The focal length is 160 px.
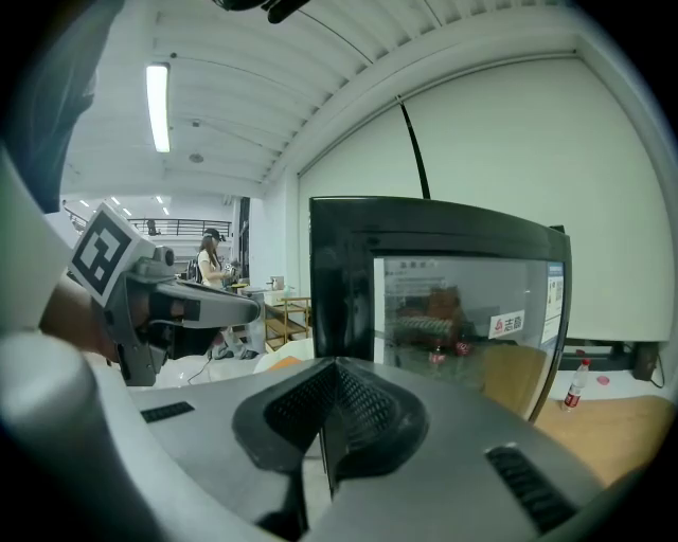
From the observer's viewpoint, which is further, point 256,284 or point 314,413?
point 256,284

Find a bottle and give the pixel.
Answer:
(575, 383)

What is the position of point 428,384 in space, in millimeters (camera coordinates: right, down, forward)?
(44, 53, 64)

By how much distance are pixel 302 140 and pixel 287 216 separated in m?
1.015

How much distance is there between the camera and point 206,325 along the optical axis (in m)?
0.116

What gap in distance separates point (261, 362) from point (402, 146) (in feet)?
6.648

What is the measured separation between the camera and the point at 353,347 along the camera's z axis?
4.33 inches

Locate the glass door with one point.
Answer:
(466, 319)

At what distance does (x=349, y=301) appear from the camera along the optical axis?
0.110 meters

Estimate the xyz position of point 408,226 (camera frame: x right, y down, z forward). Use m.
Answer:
(0.050, -0.036, 0.108)

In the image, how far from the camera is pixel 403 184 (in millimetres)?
1078

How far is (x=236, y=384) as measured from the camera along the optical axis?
0.062 m

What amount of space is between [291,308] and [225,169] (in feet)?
8.632

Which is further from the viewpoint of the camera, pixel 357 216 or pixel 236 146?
pixel 236 146

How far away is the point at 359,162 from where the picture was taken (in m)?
1.348

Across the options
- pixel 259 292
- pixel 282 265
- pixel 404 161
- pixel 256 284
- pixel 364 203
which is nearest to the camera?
pixel 364 203

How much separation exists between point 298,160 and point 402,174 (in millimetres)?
1530

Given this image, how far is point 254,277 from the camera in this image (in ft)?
10.983

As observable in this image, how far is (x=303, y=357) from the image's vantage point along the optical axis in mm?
1185
